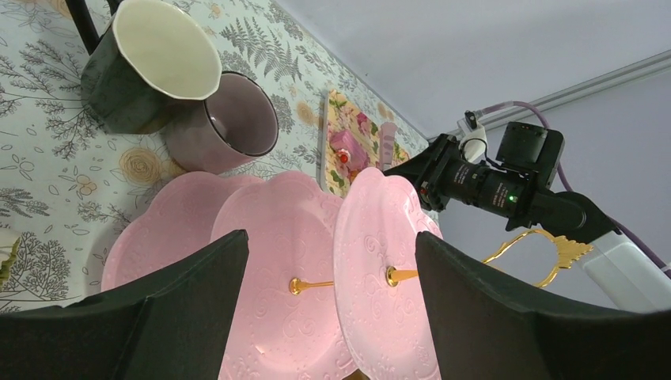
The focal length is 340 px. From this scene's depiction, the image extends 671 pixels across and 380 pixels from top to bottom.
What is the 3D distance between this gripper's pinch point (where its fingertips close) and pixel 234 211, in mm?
130

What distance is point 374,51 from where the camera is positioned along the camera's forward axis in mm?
699

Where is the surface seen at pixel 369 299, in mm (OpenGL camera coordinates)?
(20, -64, -206)

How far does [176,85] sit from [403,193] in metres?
0.211

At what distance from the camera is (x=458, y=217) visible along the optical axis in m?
0.916

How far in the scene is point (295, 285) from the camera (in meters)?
0.295

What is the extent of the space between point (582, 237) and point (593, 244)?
1.4cm

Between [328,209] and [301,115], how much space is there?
25.8 cm

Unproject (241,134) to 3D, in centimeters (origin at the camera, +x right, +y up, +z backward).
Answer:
(-10.8, 6.7, -38.5)

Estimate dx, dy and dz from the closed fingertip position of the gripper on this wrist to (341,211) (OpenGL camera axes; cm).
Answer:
(0.5, 0.8, -4.7)

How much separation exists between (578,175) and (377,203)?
748 millimetres

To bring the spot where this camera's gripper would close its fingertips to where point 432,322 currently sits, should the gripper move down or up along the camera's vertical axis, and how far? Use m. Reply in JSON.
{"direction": "down", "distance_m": 0.029}

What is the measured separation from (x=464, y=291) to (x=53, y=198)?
1.029 ft

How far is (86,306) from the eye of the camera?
67 millimetres

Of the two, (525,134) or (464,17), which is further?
(464,17)

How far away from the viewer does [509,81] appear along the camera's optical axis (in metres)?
0.796

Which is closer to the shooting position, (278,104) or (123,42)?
(123,42)

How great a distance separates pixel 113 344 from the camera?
5.9 centimetres

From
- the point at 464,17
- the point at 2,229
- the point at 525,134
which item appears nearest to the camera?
the point at 2,229

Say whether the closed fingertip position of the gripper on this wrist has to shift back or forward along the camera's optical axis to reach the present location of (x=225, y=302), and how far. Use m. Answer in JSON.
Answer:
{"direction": "back", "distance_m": 0.030}

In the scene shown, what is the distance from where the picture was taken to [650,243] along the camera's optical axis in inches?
25.86

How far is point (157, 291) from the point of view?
7.9 centimetres

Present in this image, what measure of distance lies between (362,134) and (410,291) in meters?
0.472

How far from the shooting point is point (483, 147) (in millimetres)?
485

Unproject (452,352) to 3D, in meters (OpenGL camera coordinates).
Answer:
(0.035, -0.049, -0.104)

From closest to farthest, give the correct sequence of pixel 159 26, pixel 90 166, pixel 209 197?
pixel 159 26 < pixel 90 166 < pixel 209 197

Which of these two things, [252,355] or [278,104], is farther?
[278,104]
